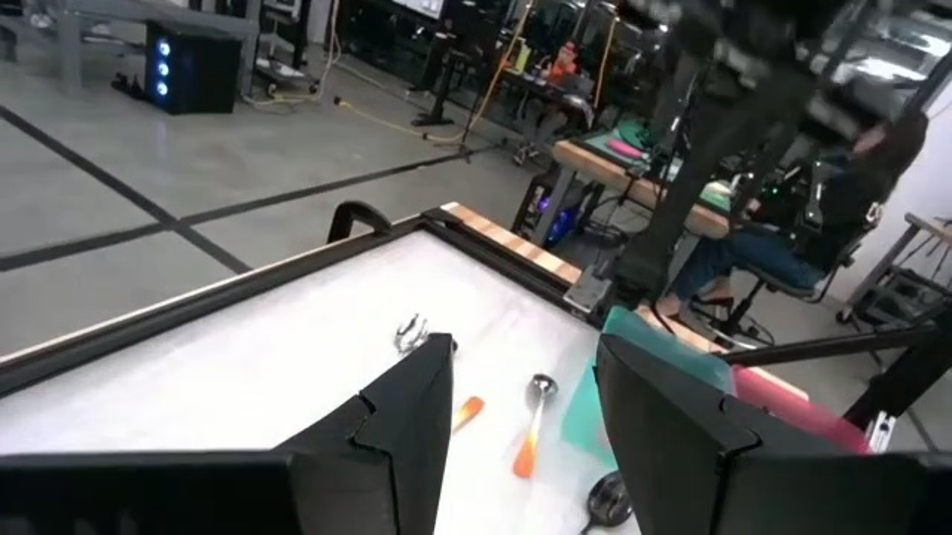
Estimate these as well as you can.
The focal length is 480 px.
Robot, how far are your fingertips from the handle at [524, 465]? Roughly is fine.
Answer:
0.41 m
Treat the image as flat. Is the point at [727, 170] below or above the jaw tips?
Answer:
above
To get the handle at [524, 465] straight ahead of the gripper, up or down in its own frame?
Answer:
down
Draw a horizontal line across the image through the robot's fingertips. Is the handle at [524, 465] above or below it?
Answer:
below
